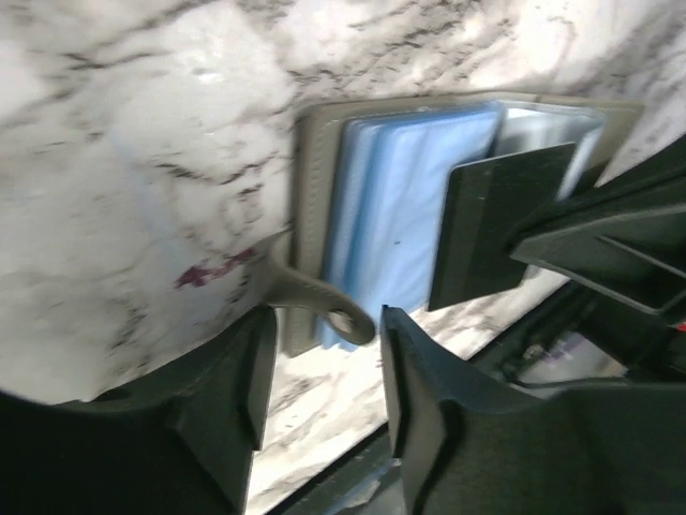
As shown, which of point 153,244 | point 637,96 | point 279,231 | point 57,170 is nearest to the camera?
point 57,170

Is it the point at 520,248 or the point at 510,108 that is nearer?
the point at 510,108

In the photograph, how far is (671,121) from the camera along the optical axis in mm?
290

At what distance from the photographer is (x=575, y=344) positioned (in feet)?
1.62

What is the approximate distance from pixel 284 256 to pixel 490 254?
0.10m

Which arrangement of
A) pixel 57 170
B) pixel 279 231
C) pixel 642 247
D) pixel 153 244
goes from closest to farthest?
1. pixel 57 170
2. pixel 153 244
3. pixel 279 231
4. pixel 642 247

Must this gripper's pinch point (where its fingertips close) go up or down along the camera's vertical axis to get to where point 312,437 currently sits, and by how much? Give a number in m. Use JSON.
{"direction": "down", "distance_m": 0.082}

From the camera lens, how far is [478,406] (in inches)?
2.46

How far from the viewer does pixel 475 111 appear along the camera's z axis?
14.2 cm

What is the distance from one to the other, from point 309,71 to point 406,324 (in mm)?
73

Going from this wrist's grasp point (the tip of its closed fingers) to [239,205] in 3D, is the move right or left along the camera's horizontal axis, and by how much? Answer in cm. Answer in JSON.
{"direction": "left", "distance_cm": 2.4}

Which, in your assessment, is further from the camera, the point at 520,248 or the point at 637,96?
the point at 637,96

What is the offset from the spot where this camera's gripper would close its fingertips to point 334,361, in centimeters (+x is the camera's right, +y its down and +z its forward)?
(0.1, 2.9, 5.7)

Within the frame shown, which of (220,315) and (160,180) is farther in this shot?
(220,315)

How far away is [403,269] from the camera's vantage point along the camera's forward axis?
0.17m

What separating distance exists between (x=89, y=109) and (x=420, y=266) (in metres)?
0.13

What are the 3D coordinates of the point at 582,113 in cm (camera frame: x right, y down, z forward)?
(9.6, -6.1, 16.9)

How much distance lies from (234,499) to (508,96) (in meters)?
0.16

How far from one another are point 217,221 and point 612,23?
0.608ft

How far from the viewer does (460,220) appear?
170 millimetres

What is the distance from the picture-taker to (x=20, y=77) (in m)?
0.08

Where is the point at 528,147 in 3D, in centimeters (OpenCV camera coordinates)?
(7.3, -4.6, 16.8)

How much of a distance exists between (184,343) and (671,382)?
39.1 centimetres

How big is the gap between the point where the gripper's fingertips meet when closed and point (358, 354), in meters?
0.07

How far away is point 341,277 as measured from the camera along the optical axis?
152 mm

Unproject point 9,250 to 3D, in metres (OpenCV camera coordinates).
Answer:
(-0.075, -0.003, 0.092)

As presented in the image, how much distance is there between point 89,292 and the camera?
0.11 metres
